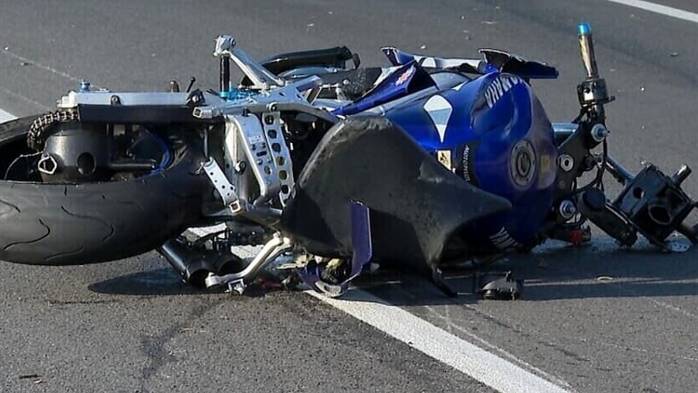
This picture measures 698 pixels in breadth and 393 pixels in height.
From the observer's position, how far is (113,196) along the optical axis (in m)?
11.6

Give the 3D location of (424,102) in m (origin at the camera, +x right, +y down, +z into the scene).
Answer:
(0.29, -0.36, 12.67)

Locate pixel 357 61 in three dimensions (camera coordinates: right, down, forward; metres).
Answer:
(0.04, -0.59, 14.52)

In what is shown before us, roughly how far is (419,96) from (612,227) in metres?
1.55

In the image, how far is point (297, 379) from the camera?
1086 cm

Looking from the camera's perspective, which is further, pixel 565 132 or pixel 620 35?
pixel 620 35

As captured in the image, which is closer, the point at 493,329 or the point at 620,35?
the point at 493,329

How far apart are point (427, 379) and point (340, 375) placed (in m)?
0.29

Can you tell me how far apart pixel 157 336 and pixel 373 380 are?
3.16 feet

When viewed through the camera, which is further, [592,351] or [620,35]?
[620,35]

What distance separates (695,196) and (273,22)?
5.93 metres

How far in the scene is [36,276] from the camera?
12.6 metres

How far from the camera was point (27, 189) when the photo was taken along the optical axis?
38.2 ft

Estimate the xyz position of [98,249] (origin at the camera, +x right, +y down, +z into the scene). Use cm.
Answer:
(-88, 19, 1167)

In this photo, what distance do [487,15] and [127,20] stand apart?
300 cm

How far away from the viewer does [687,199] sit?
14164mm

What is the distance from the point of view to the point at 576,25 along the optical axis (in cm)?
2229

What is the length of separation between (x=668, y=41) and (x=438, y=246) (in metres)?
10.0

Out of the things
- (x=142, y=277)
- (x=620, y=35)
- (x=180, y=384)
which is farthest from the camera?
(x=620, y=35)

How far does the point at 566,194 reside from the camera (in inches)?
536

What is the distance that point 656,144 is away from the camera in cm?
1755

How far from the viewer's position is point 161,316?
11.9 metres

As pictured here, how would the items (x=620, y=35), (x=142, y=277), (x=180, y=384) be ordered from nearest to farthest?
(x=180, y=384) → (x=142, y=277) → (x=620, y=35)
